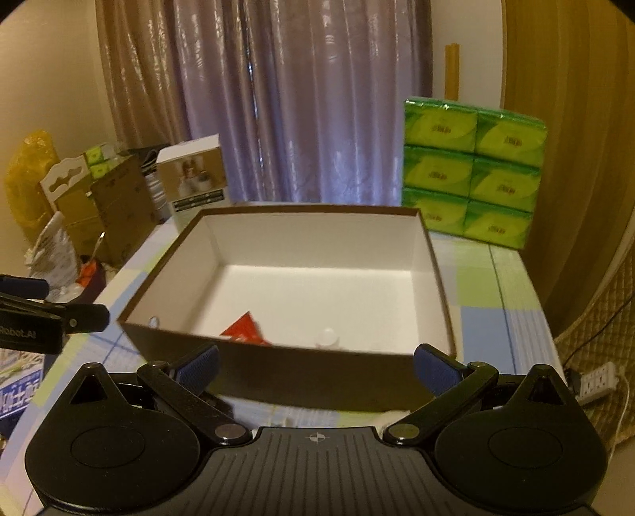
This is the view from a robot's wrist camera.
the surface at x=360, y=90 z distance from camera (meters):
1.153
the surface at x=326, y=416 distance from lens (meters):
0.308
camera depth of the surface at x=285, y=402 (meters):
0.312
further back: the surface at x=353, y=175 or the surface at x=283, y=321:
surface at x=353, y=175
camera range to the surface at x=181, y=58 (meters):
1.109
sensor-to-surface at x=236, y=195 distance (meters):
1.632
